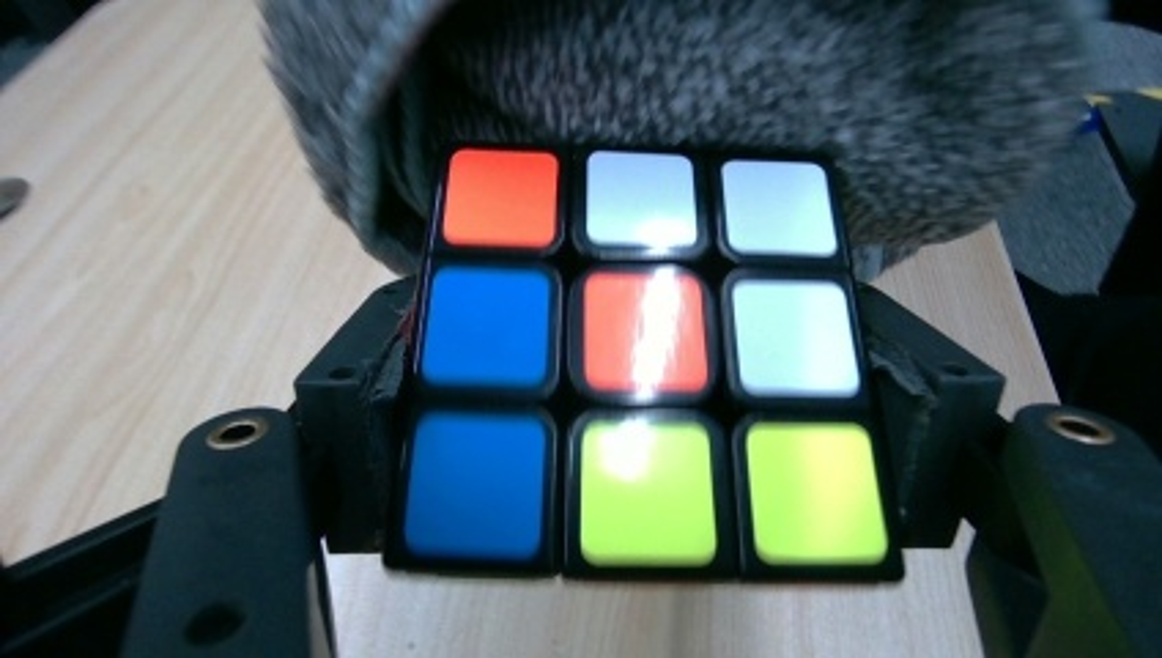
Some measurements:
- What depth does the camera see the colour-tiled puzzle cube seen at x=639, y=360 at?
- 7.7 centimetres
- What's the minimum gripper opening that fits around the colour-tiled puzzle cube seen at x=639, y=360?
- 5.9 centimetres
